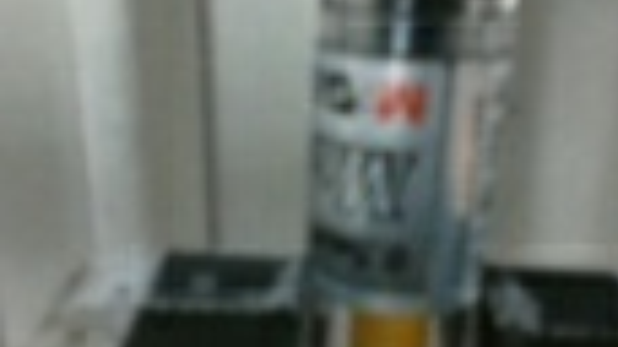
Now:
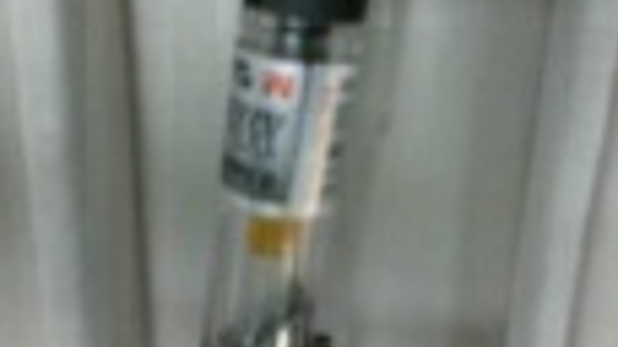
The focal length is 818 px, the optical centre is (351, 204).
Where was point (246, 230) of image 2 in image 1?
moved
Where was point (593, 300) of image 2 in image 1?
out of view
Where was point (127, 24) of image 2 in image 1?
out of view
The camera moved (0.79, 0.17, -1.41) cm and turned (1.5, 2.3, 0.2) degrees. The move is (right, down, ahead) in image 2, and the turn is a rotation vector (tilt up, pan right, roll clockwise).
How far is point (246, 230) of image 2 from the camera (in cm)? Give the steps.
In image 1: it moved, so can't triangulate
Estimated depth ≈ 8.2 cm
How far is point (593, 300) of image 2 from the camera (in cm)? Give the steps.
In image 1: out of view, so can't triangulate
Estimated depth ≈ 9.4 cm
